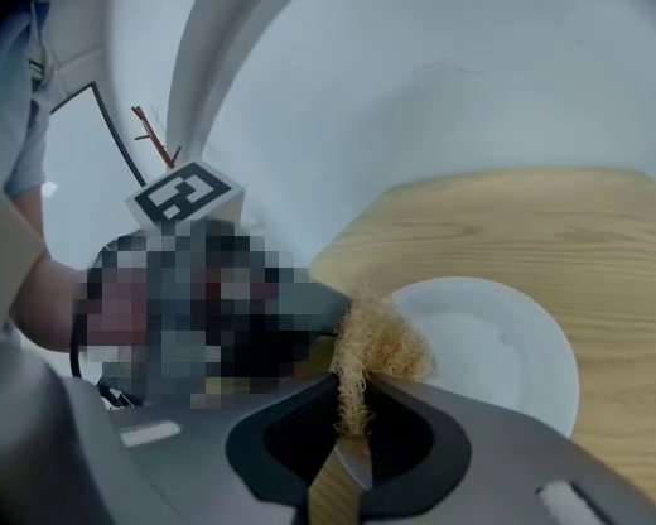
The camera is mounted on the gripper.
Which would the camera see as farther away: the surface at x=385, y=143 or the surface at x=353, y=412?

surface at x=385, y=143

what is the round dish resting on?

a wooden table

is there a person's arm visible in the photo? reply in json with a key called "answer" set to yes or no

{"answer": "yes"}

I want the depth gap: how far behind the surface at x=362, y=337 is the surface at x=490, y=123 in centimetres? Roughly is fine. Leave out the unit.

13

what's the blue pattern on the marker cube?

it's black and white, not blue

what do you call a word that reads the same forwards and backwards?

it's called a palindrome.

From the camera, how far is the scrubber at x=372, y=345 in centimetres? Roughly is fine. Leave out the unit.

10

Which of these is closer to the viewer: the plate at x=490, y=345 or the surface at x=454, y=261?

plate at x=490, y=345

